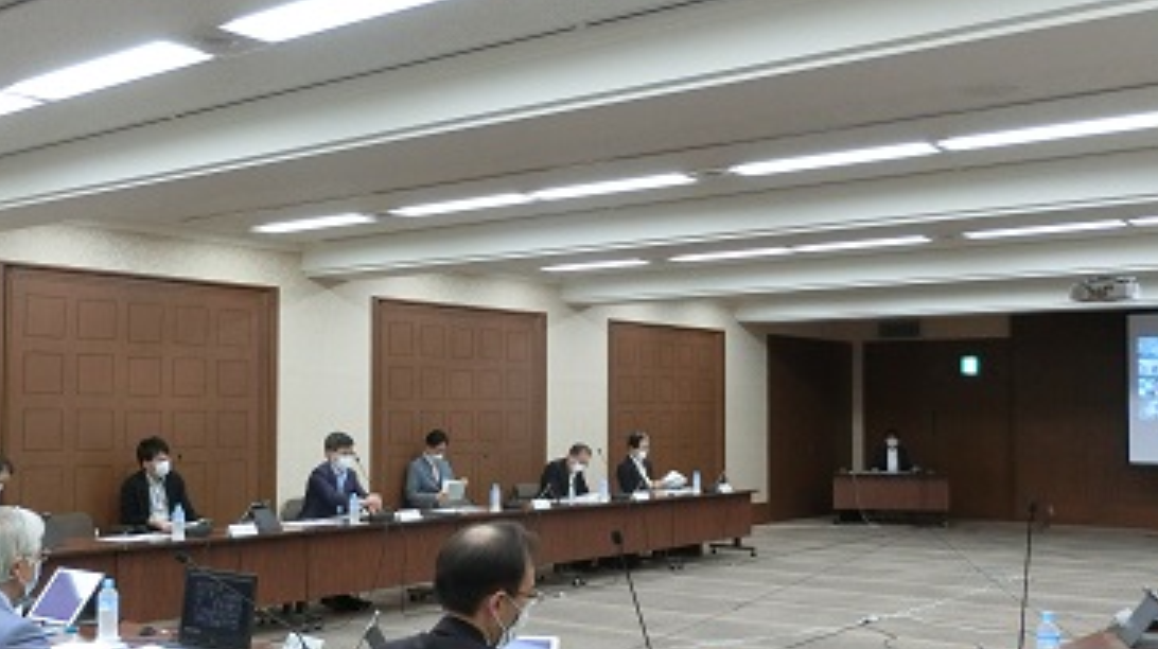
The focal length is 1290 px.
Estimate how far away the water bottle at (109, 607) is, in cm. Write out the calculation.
Opposite edges: (107, 577), (107, 643)
Actual size ≈ 24.2 cm
Size in the image = 643 - 577 = 66 px
Depth = focal length · actual size / size in the image = 1290 · 24.2 / 66 = 473.0 cm
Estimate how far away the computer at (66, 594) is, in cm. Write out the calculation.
Opposite edges: (83, 569), (47, 627)
Actual size ≈ 27.3 cm
Size in the image = √((83 - 47)² + (627 - 569)²) = 68 px
Depth = focal length · actual size / size in the image = 1290 · 27.3 / 68 = 517.9 cm
